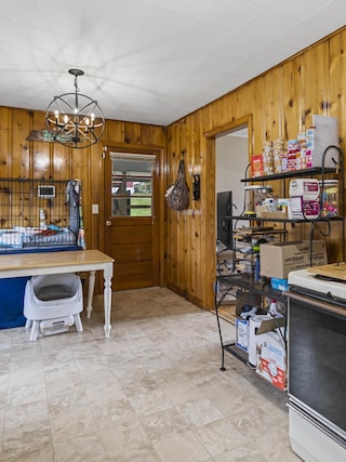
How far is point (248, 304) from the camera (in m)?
2.535
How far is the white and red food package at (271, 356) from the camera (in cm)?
209.6
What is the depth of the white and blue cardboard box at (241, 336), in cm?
250.6
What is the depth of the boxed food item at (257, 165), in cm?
256.1
